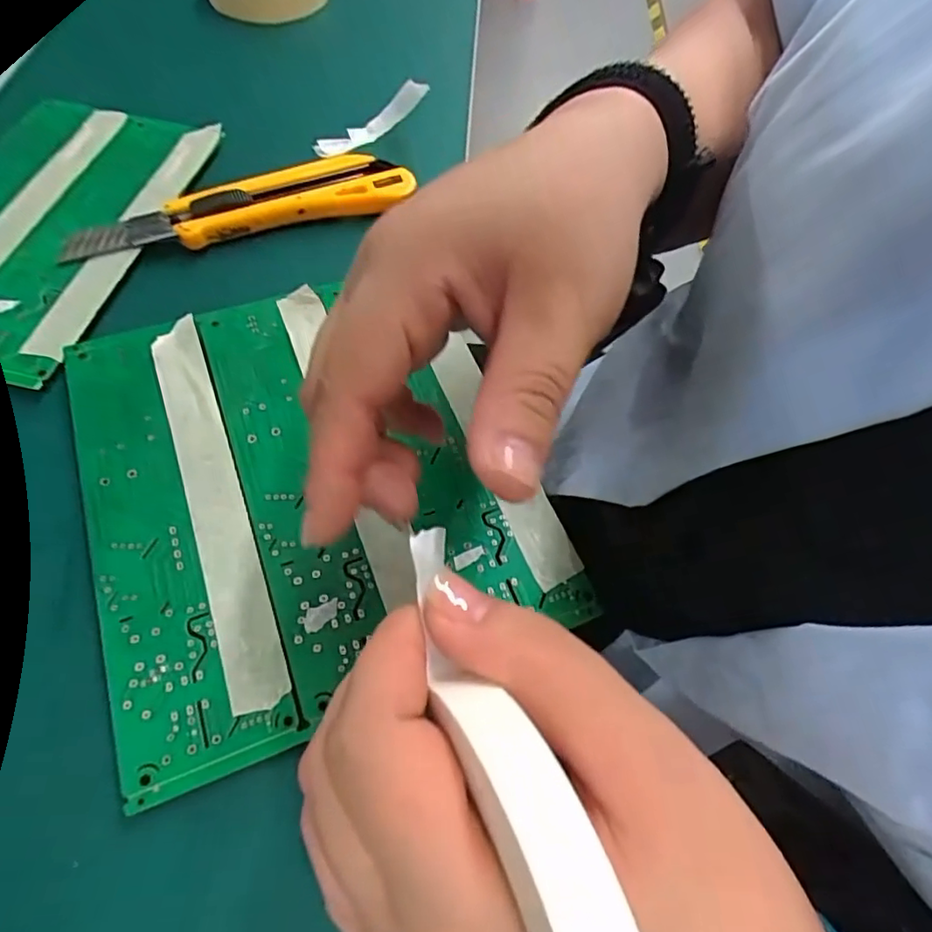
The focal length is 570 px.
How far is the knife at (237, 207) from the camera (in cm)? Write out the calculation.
Edges: (64, 243), (413, 174)
Real size across the line of sight ≈ 18.9 cm
Apparent size = √((413 - 64)² + (243 - 174)²) = 356 px
Depth = focal length × real size / apparent size = 570 × 18.9 / 356 = 30.3 cm
